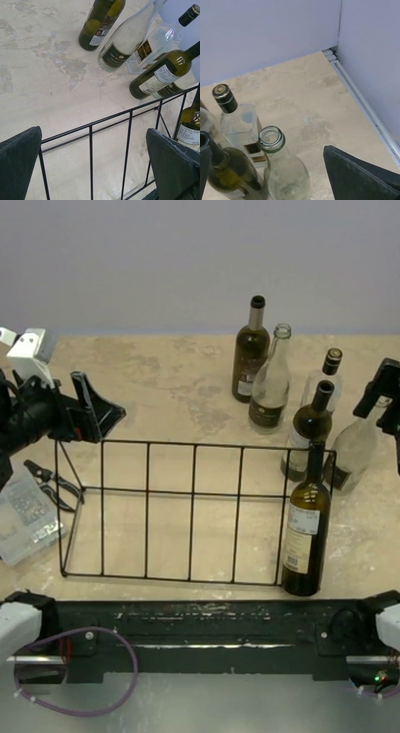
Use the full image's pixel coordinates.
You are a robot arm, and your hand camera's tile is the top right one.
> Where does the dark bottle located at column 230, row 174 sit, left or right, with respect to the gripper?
left
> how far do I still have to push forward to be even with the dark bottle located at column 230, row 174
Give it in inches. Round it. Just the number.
3
